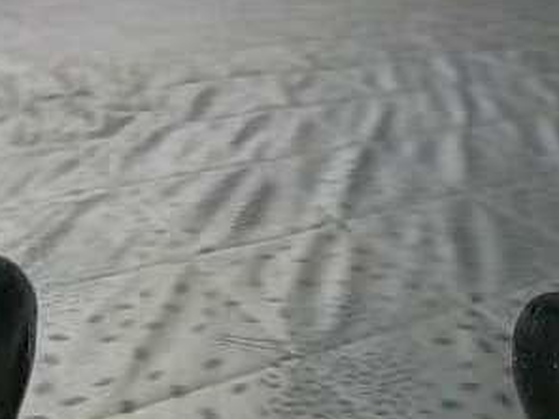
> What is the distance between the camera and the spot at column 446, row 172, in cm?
53.3 cm from the camera.
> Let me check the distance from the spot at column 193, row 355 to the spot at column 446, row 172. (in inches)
Just about 10.7 in.
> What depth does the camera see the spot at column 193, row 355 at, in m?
I'd estimate 0.326 m.
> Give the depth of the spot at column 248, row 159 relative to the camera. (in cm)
Approximately 53.6 cm.
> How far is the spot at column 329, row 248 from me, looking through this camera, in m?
0.423 m, roughly.
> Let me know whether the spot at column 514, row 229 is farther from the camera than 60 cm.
no
